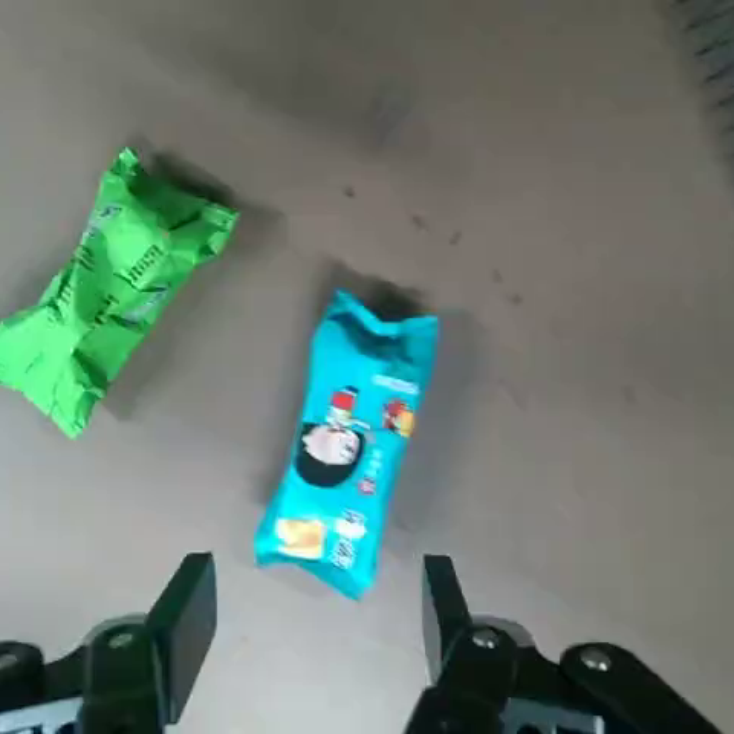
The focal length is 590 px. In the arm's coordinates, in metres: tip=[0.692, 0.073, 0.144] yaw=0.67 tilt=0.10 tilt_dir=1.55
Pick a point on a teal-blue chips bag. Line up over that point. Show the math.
Teal-blue chips bag: pixel (344, 445)
Going straight down, the gripper lands at: (320, 487)
Error right in the picture ≈ 0.011 m
Error up in the picture ≈ 0.018 m
Picture right, in the arm's axes = (cos(yaw), sin(yaw)) = (cos(0.67), sin(0.67)) = (0.784, 0.621)
Picture up, in the arm's axes = (-sin(yaw), cos(yaw)) = (-0.621, 0.784)
Move = error right × picture right + error up × picture up = 0.011 × (0.784, 0.621) + 0.018 × (-0.621, 0.784) = (-0.003, 0.021) m
Target = tip + move = (0.692, 0.073) + (-0.003, 0.021) = (0.689, 0.094) m
Length of the move = √((-0.003)² + 0.021²) = 0.021 m
Already lined up (within 0.02 m)? 0.021 ≥ 0.02, so no
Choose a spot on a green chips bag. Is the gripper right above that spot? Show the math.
Green chips bag: pixel (101, 329)
Going straight down, the gripper lands at: (320, 487)
Error right in the picture ≈ -0.090 m
Error up in the picture ≈ 0.069 m
Picture right, in the arm's axes = (cos(yaw), sin(yaw)) = (cos(0.67), sin(0.67)) = (0.784, 0.621)
Picture up, in the arm's axes = (-sin(yaw), cos(yaw)) = (-0.621, 0.784)
Move = error right × picture right + error up × picture up = -0.090 × (0.784, 0.621) + 0.069 × (-0.621, 0.784) = (-0.113, -0.002) m
Target = tip + move = (0.692, 0.073) + (-0.113, -0.002) = (0.579, 0.071) m
Length of the move = √((-0.113)² + (-0.002)²) = 0.113 m
Lined up (within 0.02 m)? 0.113 ≥ 0.02, so no
